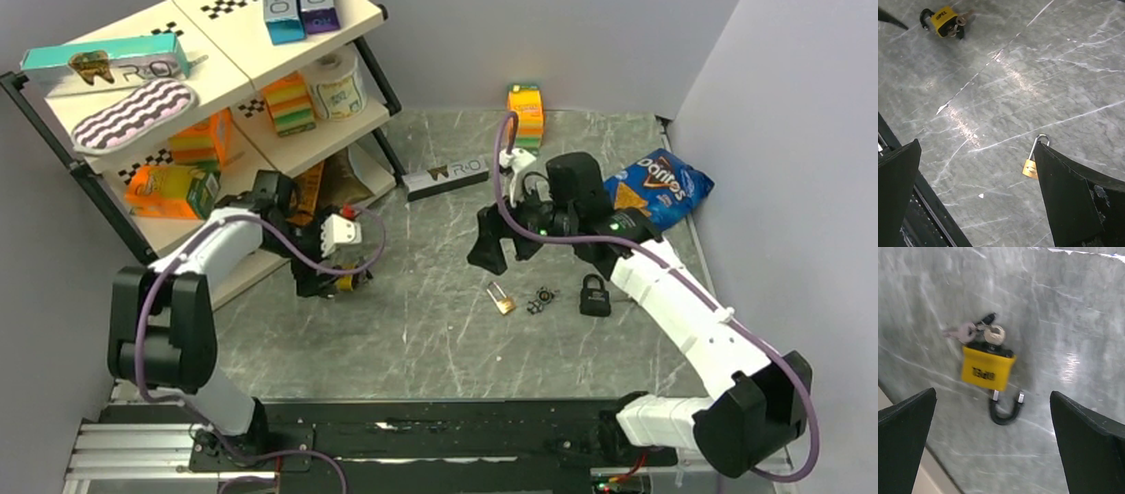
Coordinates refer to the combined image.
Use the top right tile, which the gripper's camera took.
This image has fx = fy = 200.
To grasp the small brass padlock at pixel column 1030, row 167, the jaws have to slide right.
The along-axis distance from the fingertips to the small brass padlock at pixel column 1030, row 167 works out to 7.4 cm.
